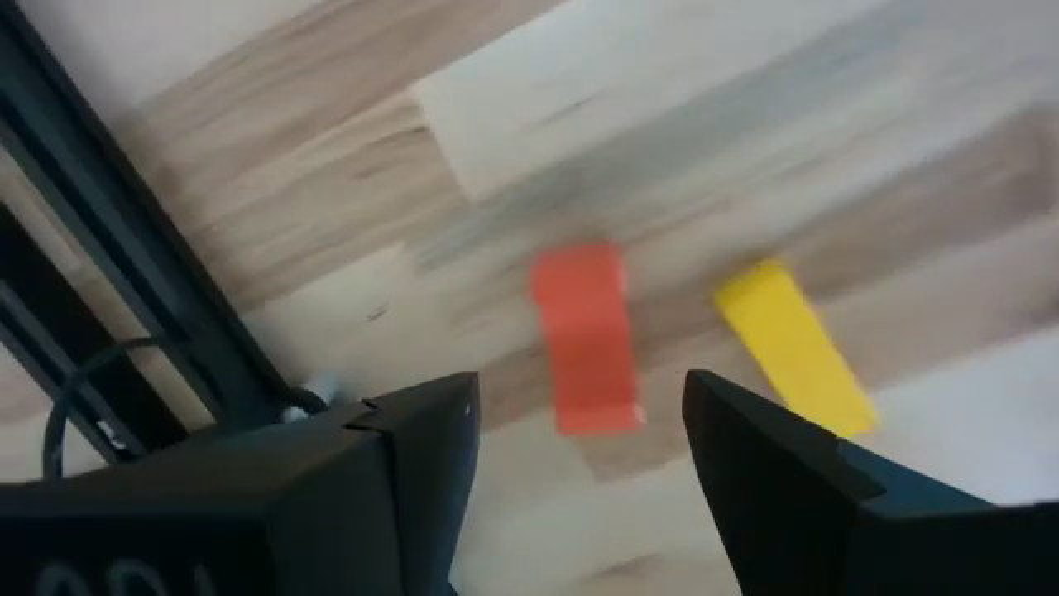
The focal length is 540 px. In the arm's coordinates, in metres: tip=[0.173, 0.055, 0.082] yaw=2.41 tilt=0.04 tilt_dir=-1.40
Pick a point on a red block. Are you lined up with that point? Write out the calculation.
Red block: pixel (579, 273)
Where the gripper would land: (571, 282)
Offset right in the picture ≈ 0.003 m
Offset up in the picture ≈ 0.003 m
Picture right, in the arm's axes = (cos(yaw), sin(yaw)) = (cos(2.41), sin(2.41)) = (-0.744, 0.668)
Picture up, in the arm's axes = (-sin(yaw), cos(yaw)) = (-0.668, -0.744)
Move = offset right * picture right + offset up * picture up = 0.003 * (-0.744, 0.668) + 0.003 * (-0.668, -0.744) = (-0.004, 0.000) m
New position = tip + move = (0.173, 0.055) + (-0.004, 0.000) = (0.169, 0.055) m
Length of the move = sqrt((-0.004)^2 + 0.000^2) = 0.004 m
Lined up (within 0.02 m)? 0.004 < 0.02, so yes
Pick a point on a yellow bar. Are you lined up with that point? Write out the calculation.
Yellow bar: pixel (763, 303)
Where the gripper would land: (571, 282)
Offset right in the picture ≈ 0.066 m
Offset up in the picture ≈ -0.006 m
Picture right, in the arm's axes = (cos(yaw), sin(yaw)) = (cos(2.41), sin(2.41)) = (-0.744, 0.668)
Picture up, in the arm's axes = (-sin(yaw), cos(yaw)) = (-0.668, -0.744)
Move = offset right * picture right + offset up * picture up = 0.066 * (-0.744, 0.668) + (-0.006) * (-0.668, -0.744) = (-0.045, 0.049) m
New position = tip + move = (0.173, 0.055) + (-0.045, 0.049) = (0.128, 0.104) m
Length of the move = sqrt((-0.045)^2 + 0.049^2) = 0.067 m
Lined up (within 0.02 m)? 0.067 >= 0.02, so no
